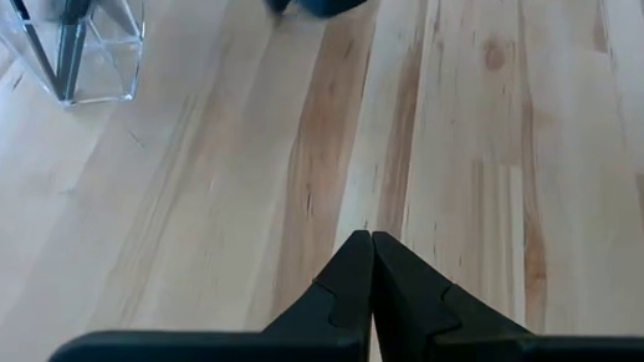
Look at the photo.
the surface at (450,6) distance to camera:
38 cm
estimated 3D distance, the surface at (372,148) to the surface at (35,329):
25 cm
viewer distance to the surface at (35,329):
24 cm
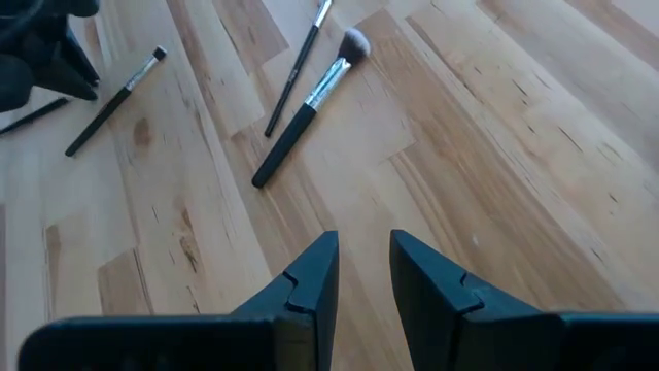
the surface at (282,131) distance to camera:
25 cm
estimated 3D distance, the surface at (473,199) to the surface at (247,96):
19 cm
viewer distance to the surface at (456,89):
23 cm
